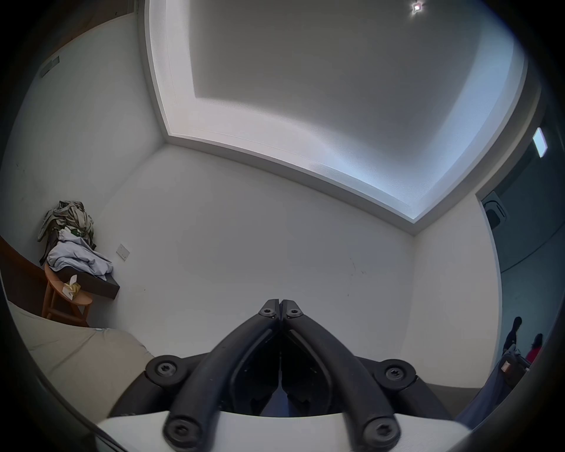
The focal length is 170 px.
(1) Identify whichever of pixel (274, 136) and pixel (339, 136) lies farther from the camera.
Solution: pixel (274, 136)
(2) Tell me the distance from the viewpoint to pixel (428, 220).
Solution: 1.20 m
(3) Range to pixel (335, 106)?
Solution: 1.06 m
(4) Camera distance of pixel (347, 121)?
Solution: 1.13 m
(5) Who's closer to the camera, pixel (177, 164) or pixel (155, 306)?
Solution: pixel (155, 306)
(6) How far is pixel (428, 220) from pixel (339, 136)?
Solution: 1.16 m
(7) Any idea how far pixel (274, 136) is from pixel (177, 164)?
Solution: 1.12 m
